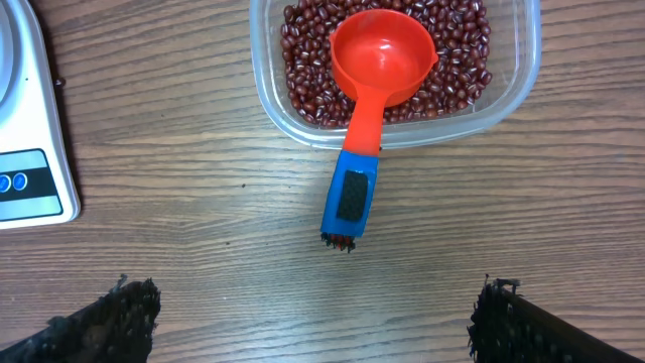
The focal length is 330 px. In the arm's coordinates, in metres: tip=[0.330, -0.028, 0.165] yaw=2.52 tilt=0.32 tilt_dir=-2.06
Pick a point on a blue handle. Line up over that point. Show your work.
Blue handle: at (355, 162)
Going straight down, the gripper lands at: (326, 231)
Error right in the picture ≈ 0.014 m
Error up in the picture ≈ 0.035 m
Picture right, in the arm's axes = (cos(yaw), sin(yaw)) = (cos(2.52), sin(2.52)) = (-0.813, 0.582)
Picture up, in the arm's axes = (-sin(yaw), cos(yaw)) = (-0.582, -0.813)
Move = error right · picture right + error up · picture up = 0.014 · (-0.813, 0.582) + 0.035 · (-0.582, -0.813) = (-0.032, -0.020) m
Target = tip + move = (0.330, -0.028) + (-0.032, -0.020) = (0.298, -0.048) m
Length of the move = √((-0.032)² + (-0.020)²) = 0.038 m
Lined up to begin with (within 0.02 m)? 0.038 ≥ 0.02, so no
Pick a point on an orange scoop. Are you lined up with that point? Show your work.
Orange scoop: at (384, 54)
Going straight down, the gripper lands at: (326, 231)
Error right in the picture ≈ 0.037 m
Error up in the picture ≈ 0.106 m
Picture right, in the arm's axes = (cos(yaw), sin(yaw)) = (cos(2.52), sin(2.52)) = (-0.813, 0.582)
Picture up, in the arm's axes = (-sin(yaw), cos(yaw)) = (-0.582, -0.813)
Move = error right · picture right + error up · picture up = 0.037 · (-0.813, 0.582) + 0.106 · (-0.582, -0.813) = (-0.092, -0.065) m
Target = tip + move = (0.330, -0.028) + (-0.092, -0.065) = (0.238, -0.093) m
Length of the move = √((-0.092)² + (-0.065)²) = 0.113 m
Lined up (within 0.02 m)? 0.113 ≥ 0.02, so no
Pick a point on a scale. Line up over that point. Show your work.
Scale: at (38, 197)
Going straight down, the gripper lands at: (326, 231)
Error right in the picture ≈ -0.236 m
Error up in the picture ≈ 0.000 m
Picture right, in the arm's axes = (cos(yaw), sin(yaw)) = (cos(2.52), sin(2.52)) = (-0.813, 0.582)
Picture up, in the arm's axes = (-sin(yaw), cos(yaw)) = (-0.582, -0.813)
Move = error right · picture right + error up · picture up = -0.236 · (-0.813, 0.582) + 0.000 · (-0.582, -0.813) = (0.192, -0.137) m
Target = tip + move = (0.330, -0.028) + (0.192, -0.137) = (0.522, -0.165) m
Length of the move = √(0.192² + (-0.137)²) = 0.236 m
Lined up to begin with (within 0.02 m)? 0.236 ≥ 0.02, so no
